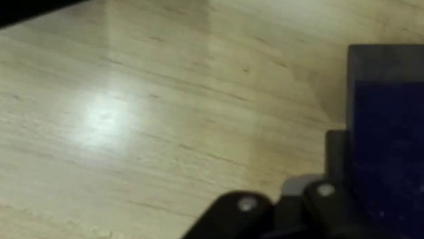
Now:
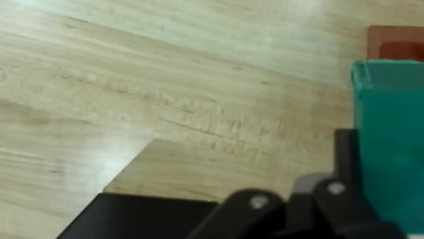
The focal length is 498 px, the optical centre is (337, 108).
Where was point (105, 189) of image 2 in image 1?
out of view
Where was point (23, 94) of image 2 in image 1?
out of view
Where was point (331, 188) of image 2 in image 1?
on the gripper
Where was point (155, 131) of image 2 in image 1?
out of view
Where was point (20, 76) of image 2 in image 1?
out of view
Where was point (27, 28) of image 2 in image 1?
out of view
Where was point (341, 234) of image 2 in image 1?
on the gripper
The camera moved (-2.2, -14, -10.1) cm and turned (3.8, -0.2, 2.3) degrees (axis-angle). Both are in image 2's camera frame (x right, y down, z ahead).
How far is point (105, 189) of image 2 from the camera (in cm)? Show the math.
Match in image 1: out of view, so can't triangulate
Depth by eye ≈ 27.6 cm
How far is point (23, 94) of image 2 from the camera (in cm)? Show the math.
Match in image 1: out of view, so can't triangulate
Depth by eye ≈ 26.1 cm
